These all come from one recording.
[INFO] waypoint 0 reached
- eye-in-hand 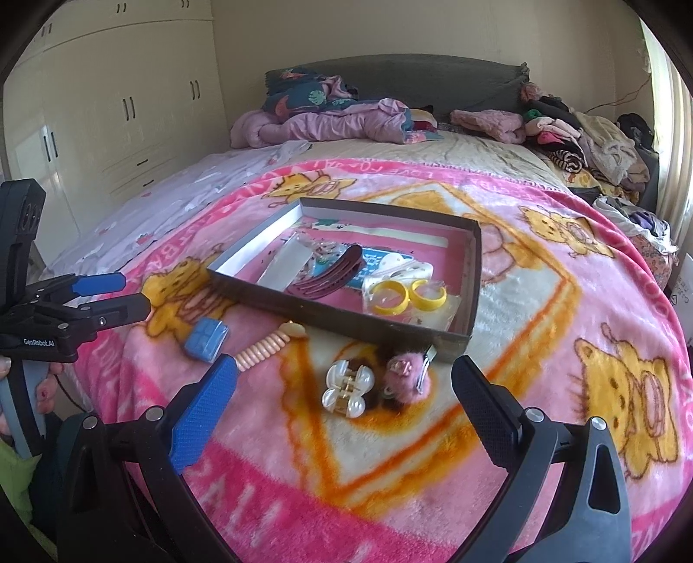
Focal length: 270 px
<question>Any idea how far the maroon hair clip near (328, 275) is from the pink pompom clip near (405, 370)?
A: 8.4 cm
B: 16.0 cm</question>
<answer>B</answer>
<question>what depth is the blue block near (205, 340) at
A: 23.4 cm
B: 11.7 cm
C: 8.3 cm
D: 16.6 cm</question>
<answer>A</answer>
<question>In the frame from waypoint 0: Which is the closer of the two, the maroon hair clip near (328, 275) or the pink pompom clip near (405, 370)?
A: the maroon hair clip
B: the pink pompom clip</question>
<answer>B</answer>
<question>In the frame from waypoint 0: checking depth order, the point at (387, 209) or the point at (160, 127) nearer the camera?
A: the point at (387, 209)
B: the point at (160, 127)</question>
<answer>A</answer>
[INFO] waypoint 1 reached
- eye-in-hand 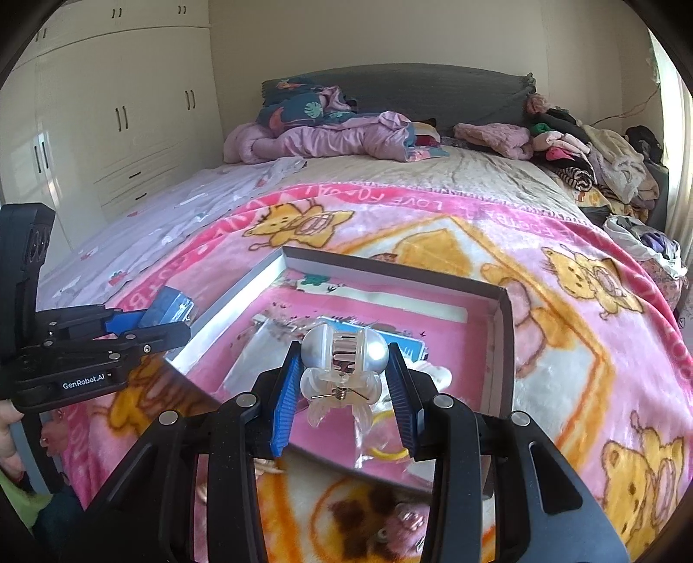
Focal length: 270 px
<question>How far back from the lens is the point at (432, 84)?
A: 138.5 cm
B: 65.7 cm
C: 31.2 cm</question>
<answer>A</answer>
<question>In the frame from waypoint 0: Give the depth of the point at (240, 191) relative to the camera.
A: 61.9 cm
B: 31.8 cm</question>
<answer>A</answer>
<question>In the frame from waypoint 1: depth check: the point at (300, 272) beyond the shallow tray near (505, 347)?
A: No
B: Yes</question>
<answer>B</answer>
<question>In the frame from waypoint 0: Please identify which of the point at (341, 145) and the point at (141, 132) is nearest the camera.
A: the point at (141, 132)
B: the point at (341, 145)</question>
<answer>B</answer>
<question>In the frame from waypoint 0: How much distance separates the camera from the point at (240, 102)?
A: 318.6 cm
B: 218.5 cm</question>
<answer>B</answer>
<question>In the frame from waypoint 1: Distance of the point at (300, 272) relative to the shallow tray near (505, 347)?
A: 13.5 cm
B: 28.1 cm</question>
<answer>B</answer>
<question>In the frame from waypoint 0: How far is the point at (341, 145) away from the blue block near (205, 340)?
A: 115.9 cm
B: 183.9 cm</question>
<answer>A</answer>
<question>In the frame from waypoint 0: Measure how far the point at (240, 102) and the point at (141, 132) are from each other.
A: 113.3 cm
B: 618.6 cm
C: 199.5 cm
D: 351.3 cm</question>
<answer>A</answer>
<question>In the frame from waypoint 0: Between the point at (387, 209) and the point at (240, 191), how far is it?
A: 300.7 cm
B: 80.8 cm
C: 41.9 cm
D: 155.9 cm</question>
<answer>C</answer>
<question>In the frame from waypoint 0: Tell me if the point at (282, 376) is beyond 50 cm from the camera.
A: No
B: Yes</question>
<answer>A</answer>
